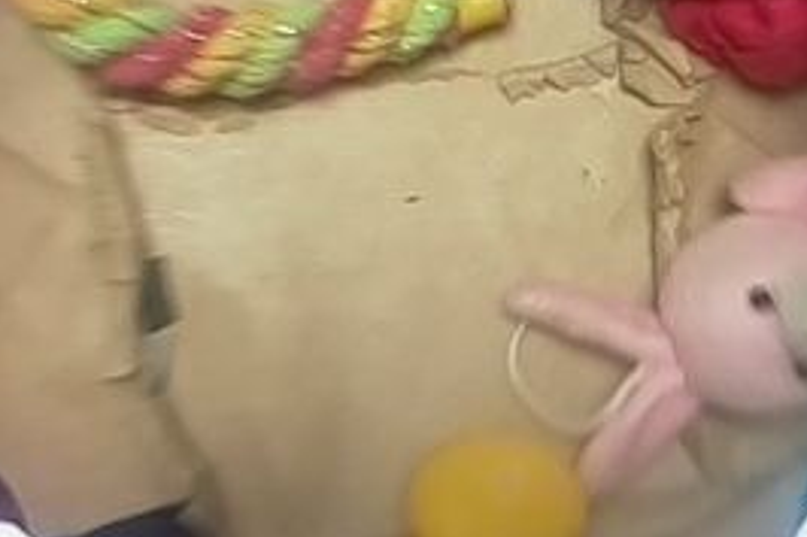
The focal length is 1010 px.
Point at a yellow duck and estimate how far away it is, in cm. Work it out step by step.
Position in the image: (499, 505)
Endpoints: (411, 523), (584, 523)
Size in the image = 584 - 411 = 173 px
True size: about 3.1 cm
Distance from the camera = focal length * true size / size in the image = 1010 * 3.1 / 173 = 18.1 cm
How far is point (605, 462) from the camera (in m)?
0.189
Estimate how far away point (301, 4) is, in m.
0.196
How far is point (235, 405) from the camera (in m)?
0.200
